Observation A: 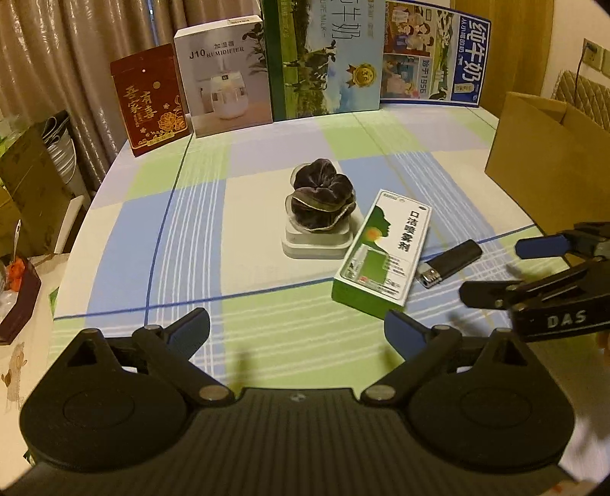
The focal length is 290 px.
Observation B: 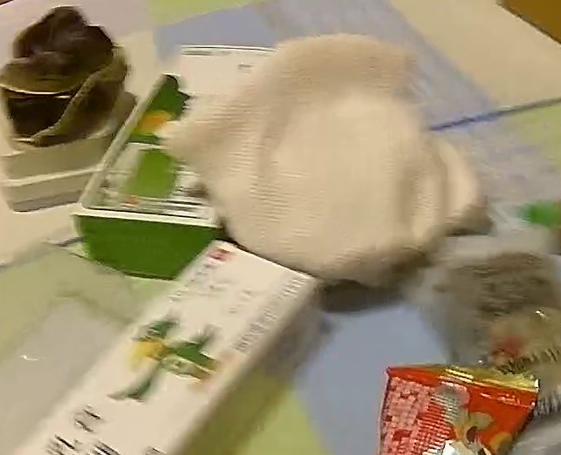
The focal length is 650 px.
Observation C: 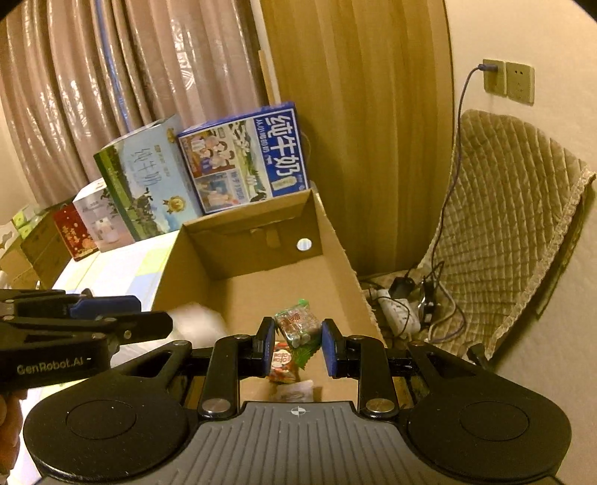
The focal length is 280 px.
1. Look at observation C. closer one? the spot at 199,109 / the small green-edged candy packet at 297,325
the small green-edged candy packet at 297,325
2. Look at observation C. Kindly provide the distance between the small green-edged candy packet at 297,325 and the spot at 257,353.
3.9 cm
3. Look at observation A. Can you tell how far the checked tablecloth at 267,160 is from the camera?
36.5 cm
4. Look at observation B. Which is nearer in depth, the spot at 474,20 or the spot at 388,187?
the spot at 388,187
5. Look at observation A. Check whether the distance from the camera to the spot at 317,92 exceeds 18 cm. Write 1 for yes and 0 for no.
1
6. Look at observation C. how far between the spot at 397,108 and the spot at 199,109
104.3 cm
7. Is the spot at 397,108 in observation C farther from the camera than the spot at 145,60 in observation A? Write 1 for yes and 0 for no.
1
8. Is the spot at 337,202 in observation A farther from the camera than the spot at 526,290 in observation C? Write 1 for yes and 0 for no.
0
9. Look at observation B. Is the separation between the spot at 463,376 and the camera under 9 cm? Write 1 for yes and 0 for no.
0
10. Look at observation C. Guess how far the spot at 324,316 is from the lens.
38.3 cm
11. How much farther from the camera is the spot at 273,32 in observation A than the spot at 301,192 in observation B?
13.3 cm
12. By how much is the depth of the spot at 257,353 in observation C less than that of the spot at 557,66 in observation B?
23.2 cm
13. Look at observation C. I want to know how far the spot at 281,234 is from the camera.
44.3 cm
